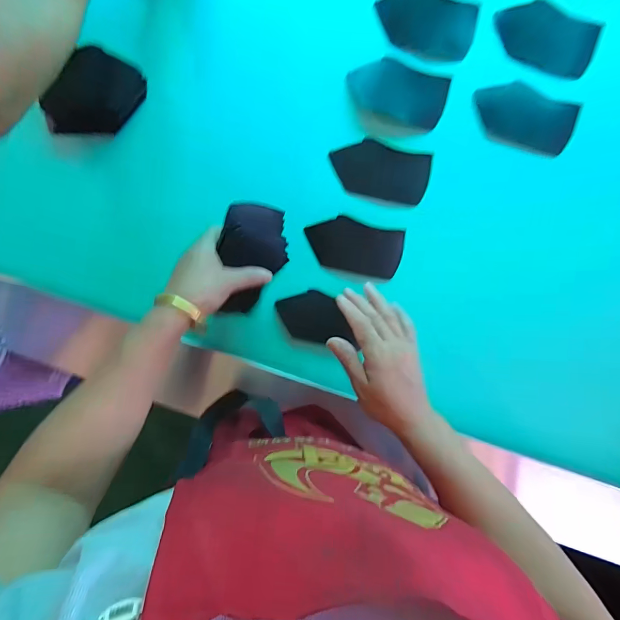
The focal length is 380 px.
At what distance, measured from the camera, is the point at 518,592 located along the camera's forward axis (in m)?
0.196

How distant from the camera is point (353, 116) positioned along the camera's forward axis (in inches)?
19.82

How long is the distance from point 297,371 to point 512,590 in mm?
348

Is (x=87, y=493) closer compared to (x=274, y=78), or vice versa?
(x=87, y=493)

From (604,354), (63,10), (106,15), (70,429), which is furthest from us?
(604,354)

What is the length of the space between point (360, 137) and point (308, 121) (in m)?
0.077

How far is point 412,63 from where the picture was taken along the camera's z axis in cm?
49.6

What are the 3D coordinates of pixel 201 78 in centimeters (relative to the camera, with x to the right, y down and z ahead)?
(-15.1, -32.1, 51.8)

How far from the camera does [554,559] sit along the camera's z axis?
327 millimetres

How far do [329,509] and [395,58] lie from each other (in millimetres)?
531

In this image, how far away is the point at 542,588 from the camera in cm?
30.9

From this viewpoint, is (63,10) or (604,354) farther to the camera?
(604,354)

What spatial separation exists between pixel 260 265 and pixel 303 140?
0.208 metres

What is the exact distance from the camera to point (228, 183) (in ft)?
1.750

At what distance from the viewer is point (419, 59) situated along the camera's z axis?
0.498m

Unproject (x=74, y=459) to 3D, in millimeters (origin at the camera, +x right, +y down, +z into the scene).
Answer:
(-192, 121, 299)

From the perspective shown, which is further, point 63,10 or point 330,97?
point 330,97

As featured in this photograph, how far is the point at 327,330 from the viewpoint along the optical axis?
20.36 inches

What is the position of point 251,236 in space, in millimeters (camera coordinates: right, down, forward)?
(-66, -83, 424)

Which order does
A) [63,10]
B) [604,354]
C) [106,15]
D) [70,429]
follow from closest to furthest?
[70,429] → [63,10] → [106,15] → [604,354]

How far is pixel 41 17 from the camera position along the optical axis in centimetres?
33.5

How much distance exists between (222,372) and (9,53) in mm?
461

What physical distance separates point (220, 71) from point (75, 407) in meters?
0.471
